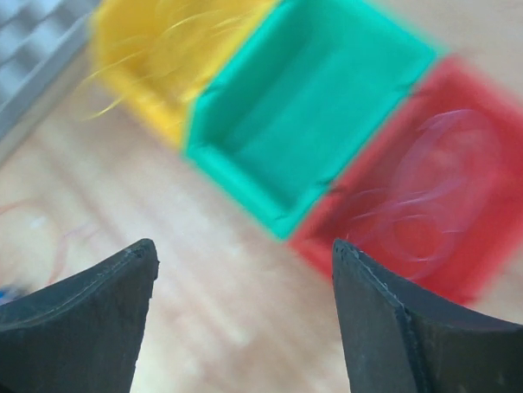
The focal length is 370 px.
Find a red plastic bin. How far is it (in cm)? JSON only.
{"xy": [465, 170], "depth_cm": 32.0}
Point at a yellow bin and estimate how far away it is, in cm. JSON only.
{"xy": [165, 41], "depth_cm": 36.8}
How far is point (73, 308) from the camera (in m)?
0.084
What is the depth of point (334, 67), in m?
0.346
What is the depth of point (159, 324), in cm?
35.6
